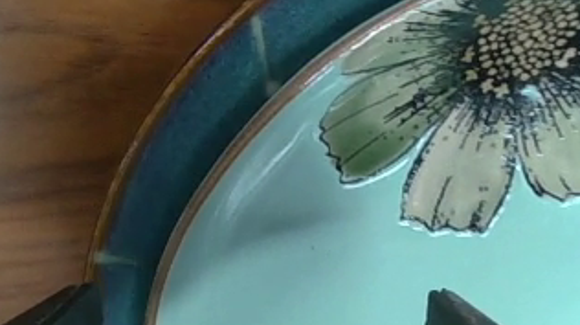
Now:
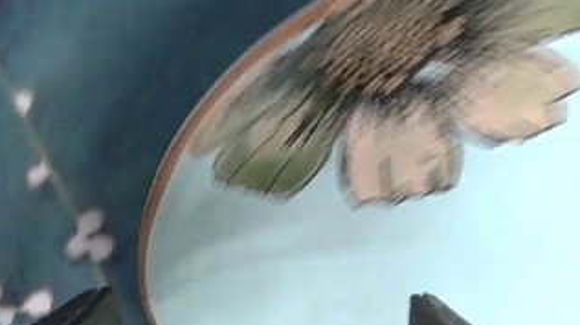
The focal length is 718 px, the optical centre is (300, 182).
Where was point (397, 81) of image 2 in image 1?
moved
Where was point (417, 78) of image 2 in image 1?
moved
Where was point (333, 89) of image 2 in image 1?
moved
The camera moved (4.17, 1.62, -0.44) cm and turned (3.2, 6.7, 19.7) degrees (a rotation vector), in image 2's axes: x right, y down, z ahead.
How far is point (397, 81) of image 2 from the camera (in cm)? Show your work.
In image 1: it moved, so can't triangulate
Depth by eye ≈ 15.5 cm
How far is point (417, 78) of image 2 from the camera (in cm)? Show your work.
In image 1: it moved, so can't triangulate
Depth by eye ≈ 15.4 cm
